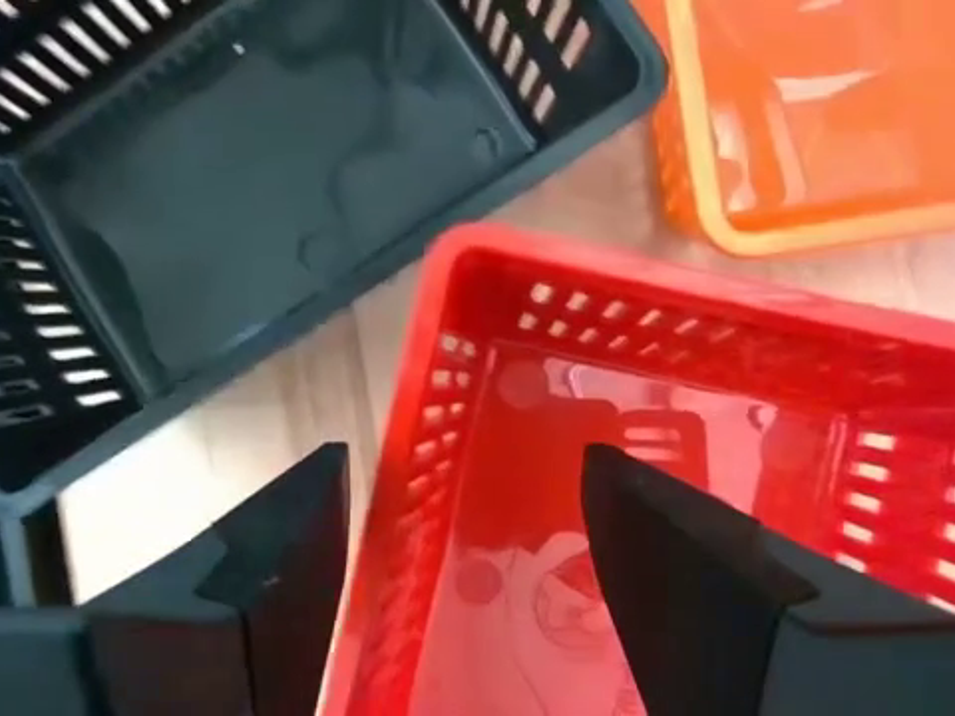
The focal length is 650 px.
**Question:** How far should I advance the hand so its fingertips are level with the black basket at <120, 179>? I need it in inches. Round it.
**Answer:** 4 inches.

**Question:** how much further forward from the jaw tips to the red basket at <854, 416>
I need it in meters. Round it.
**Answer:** 0.04 meters.

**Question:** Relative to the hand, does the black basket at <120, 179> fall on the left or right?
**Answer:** Left.

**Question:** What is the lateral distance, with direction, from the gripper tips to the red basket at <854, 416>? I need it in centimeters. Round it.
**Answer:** Right: 10 centimeters.

